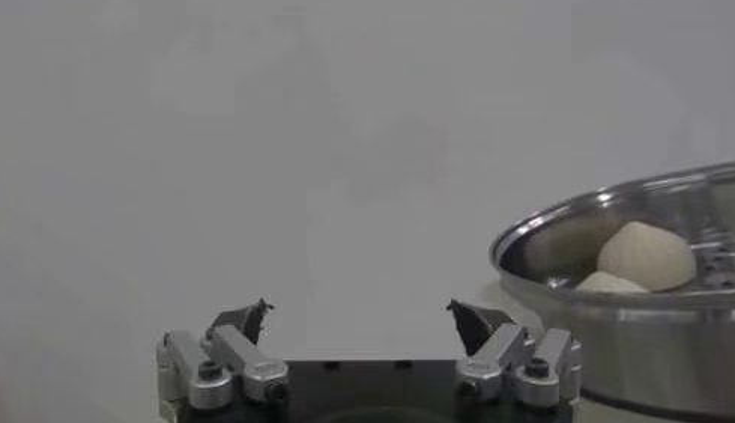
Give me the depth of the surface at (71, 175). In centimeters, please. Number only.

59.1

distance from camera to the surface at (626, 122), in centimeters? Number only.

68.7

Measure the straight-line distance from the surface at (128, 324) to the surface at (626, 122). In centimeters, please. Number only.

71.7

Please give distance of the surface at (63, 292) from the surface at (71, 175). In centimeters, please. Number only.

15.2

